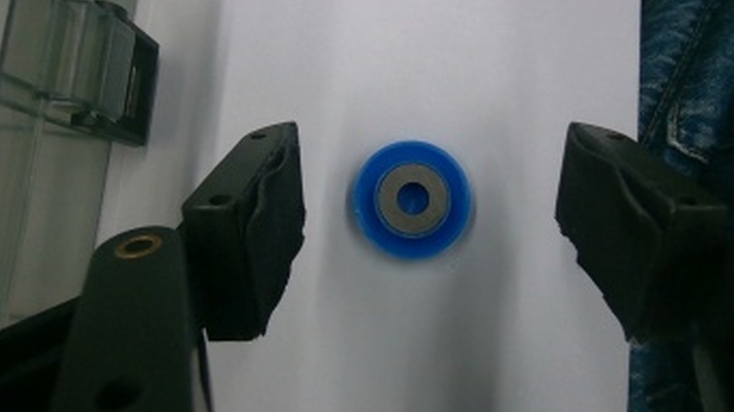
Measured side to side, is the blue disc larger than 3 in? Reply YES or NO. NO
